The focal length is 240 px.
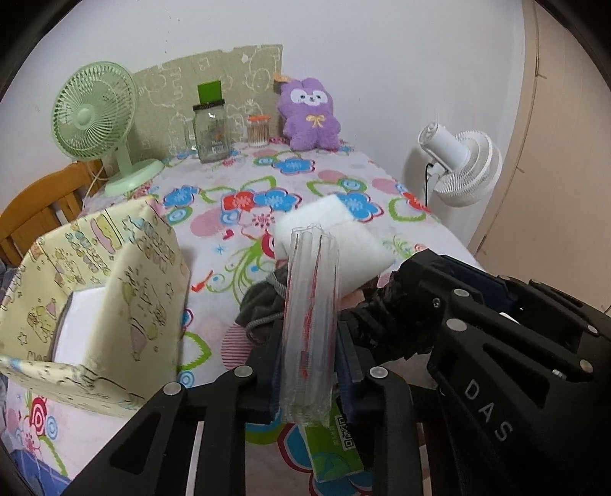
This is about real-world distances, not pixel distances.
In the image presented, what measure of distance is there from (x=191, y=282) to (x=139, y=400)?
14.5cm

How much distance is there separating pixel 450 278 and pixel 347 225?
0.114m

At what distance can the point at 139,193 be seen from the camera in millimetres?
377

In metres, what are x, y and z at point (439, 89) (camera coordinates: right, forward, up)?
(0.454, 0.541, 0.610)

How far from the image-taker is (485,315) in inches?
2.45

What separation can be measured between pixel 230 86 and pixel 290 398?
25.91 inches

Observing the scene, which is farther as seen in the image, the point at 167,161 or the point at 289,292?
the point at 167,161

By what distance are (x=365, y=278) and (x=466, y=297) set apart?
0.105 m

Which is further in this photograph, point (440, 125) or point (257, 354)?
point (440, 125)

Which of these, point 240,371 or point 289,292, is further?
point 289,292

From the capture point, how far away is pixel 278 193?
1.125ft

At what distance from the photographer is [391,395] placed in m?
0.062

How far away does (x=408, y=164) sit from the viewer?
0.748m

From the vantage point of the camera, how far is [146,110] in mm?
406

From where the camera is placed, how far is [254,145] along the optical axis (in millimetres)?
521

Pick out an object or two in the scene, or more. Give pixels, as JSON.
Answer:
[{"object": "clear plastic pack", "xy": [311, 324]}]

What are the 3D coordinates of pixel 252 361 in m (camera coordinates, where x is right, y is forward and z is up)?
(-0.021, 0.084, -0.037)

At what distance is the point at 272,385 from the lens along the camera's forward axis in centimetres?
7.2
